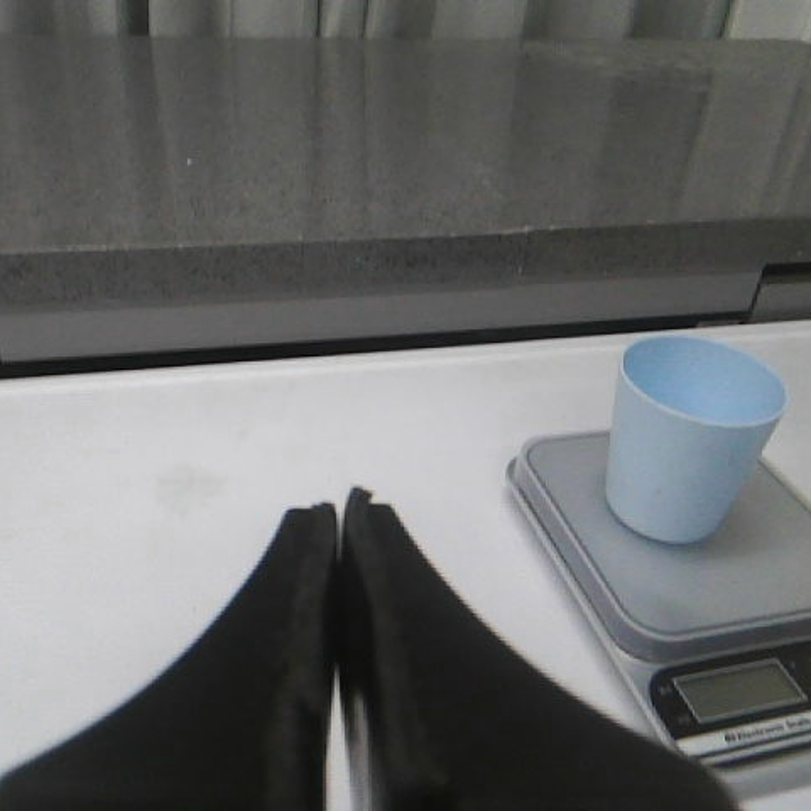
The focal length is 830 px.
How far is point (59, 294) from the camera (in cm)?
54.9
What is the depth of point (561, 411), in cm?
57.4
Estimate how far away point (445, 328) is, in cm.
64.0
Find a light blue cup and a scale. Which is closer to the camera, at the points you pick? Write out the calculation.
Light blue cup: at (676, 372), depth ~ 42.0 cm
Scale: at (739, 634), depth ~ 37.3 cm
Comparison: 37.3 < 42.0
Closer to the camera: scale
